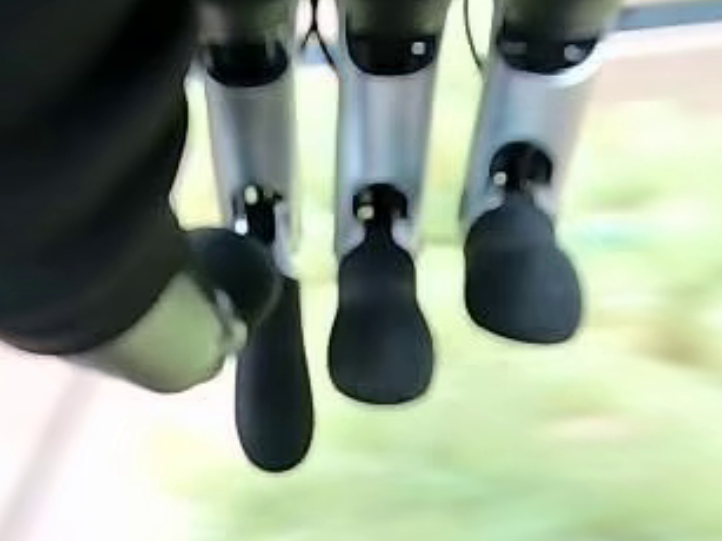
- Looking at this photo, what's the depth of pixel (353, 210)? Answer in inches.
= 5.5
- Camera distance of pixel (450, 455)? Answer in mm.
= 192
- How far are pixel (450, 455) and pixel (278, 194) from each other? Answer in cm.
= 9.0
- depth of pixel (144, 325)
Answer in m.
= 0.089
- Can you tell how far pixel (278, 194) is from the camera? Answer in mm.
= 139
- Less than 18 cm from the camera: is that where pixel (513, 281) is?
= yes
